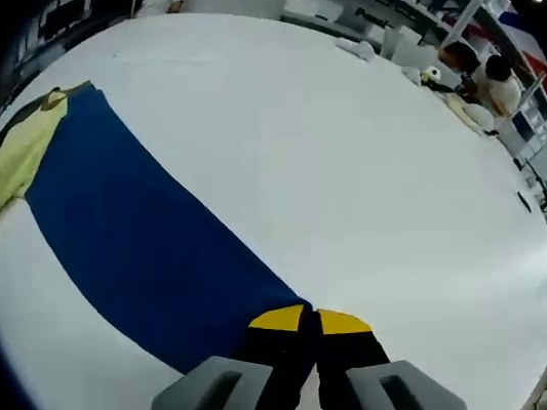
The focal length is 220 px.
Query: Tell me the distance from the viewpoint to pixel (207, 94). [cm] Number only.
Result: 22.9
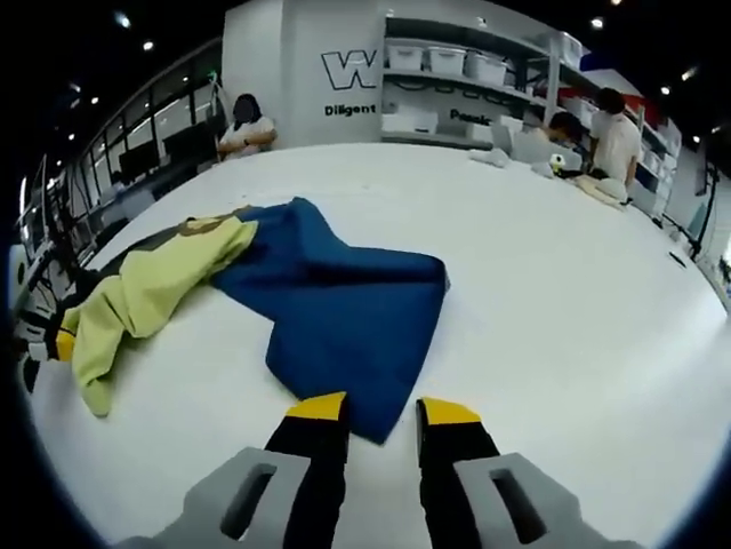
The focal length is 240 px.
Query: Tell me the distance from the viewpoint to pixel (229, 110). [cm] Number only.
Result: 150.1
